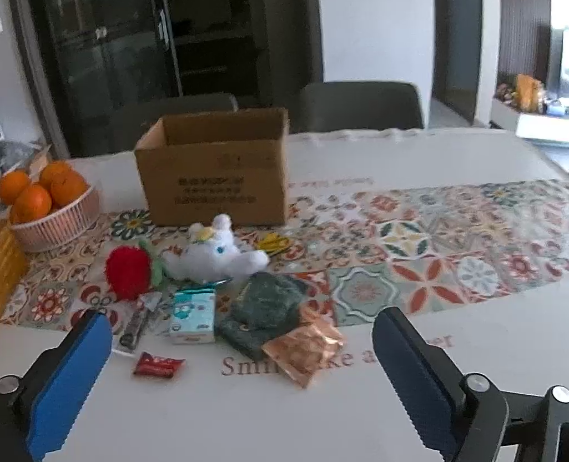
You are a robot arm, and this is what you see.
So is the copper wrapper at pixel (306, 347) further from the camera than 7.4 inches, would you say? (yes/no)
yes
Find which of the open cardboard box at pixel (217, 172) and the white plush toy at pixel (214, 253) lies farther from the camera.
the open cardboard box
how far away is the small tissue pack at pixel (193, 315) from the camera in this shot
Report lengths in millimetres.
389 millimetres
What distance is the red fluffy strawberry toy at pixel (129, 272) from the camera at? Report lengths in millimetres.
414 millimetres
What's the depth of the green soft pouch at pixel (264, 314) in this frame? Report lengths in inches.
15.3 inches
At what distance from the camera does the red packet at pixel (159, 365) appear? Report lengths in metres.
0.342 metres
